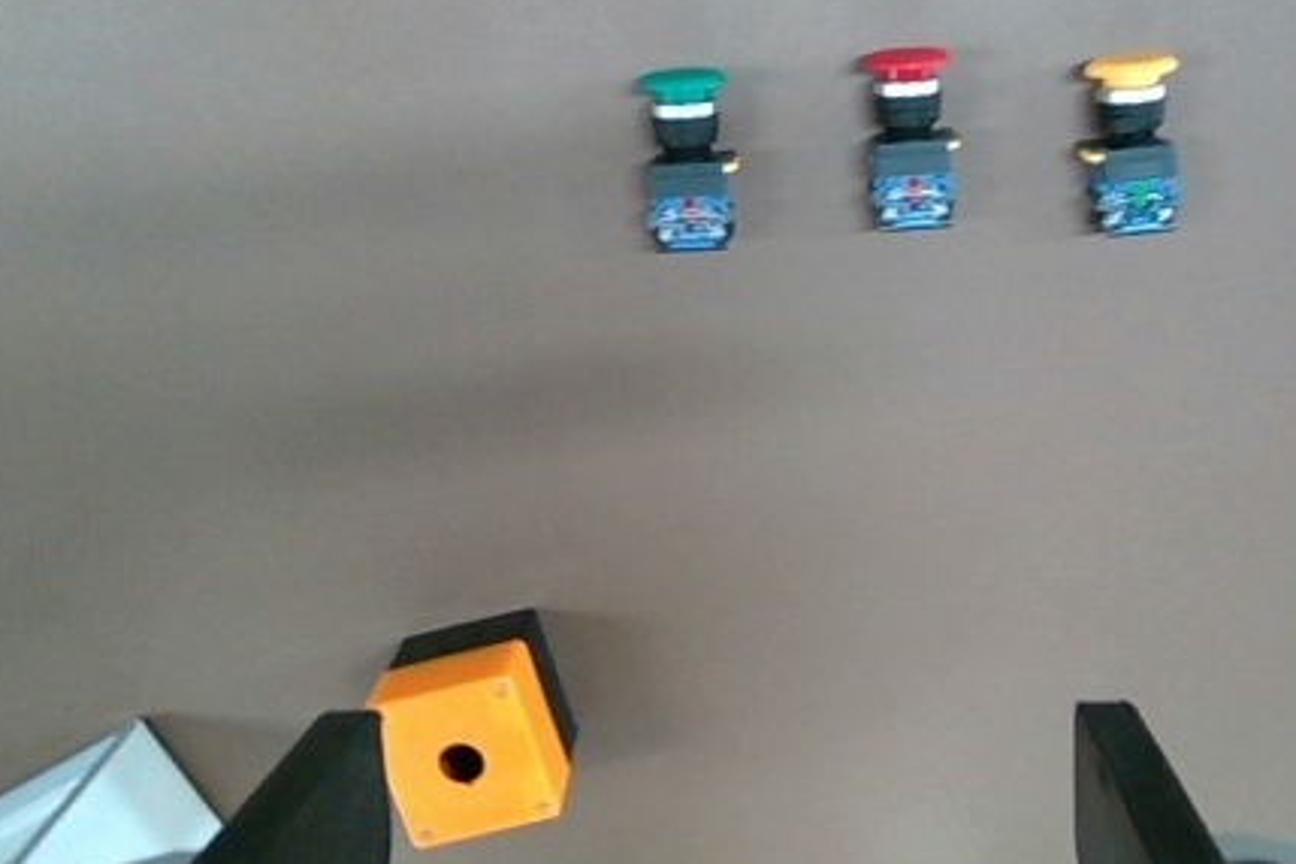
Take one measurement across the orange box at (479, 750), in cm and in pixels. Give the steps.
Real size ≈ 9.6 cm
Endpoints: (449, 630), (499, 829)
Size in pixels = √((499 − 449)² + (829 − 630)²) = 205 px
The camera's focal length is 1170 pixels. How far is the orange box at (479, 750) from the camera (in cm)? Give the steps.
Depth = focal length × real size ÷ size in pixels = 1170 × 9.6 ÷ 205 = 54.8 cm
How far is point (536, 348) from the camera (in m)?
0.55
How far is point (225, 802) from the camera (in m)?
0.61
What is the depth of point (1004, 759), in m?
0.62
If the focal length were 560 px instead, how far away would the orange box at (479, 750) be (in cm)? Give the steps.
Depth = focal length × real size ÷ size in pixels = 560 × 9.6 ÷ 205 = 26.2 cm
